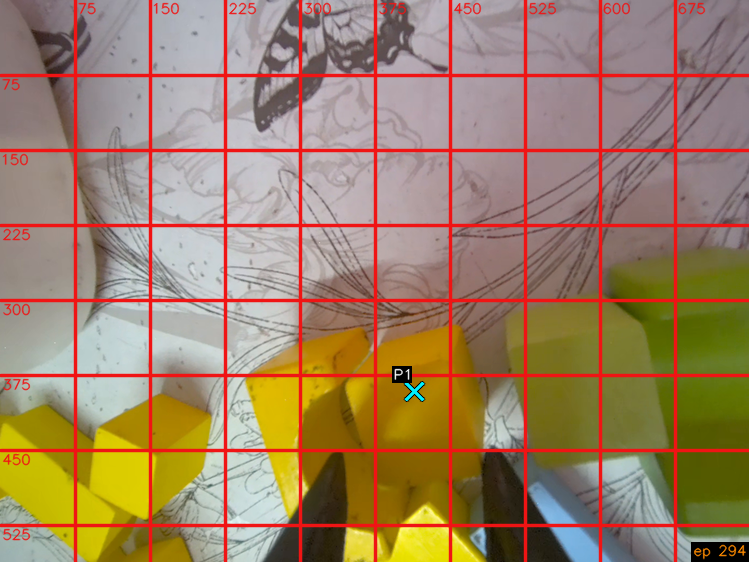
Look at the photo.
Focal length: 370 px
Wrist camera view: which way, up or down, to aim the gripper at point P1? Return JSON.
{"estimate": "up"}
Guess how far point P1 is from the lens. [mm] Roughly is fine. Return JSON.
{"estimate_mm": 92}
